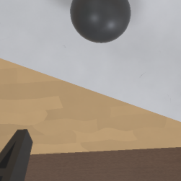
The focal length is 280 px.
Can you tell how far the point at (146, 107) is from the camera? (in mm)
It's 305 mm away.
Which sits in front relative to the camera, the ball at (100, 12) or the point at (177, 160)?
The closer one is the ball at (100, 12).
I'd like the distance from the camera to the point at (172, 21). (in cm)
Around 22.0 cm.
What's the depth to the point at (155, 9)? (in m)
It's roughly 0.214 m from the lens.
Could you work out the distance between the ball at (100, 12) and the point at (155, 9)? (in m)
I get 0.060 m.
